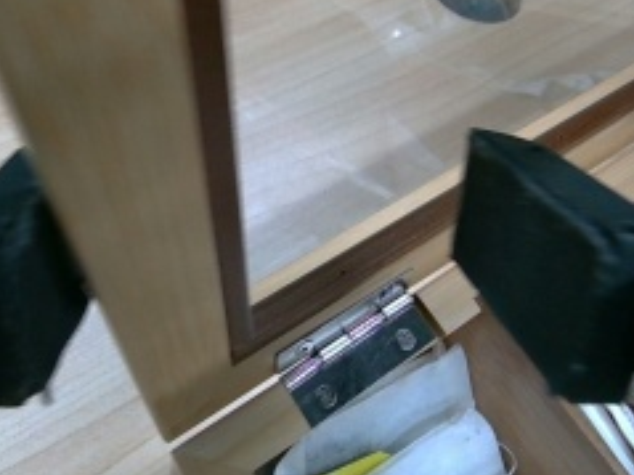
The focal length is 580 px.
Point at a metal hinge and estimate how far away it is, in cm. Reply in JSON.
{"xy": [338, 362], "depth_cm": 12.9}
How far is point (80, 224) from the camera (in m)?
0.070
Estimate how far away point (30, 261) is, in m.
0.078
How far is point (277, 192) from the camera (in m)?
0.230
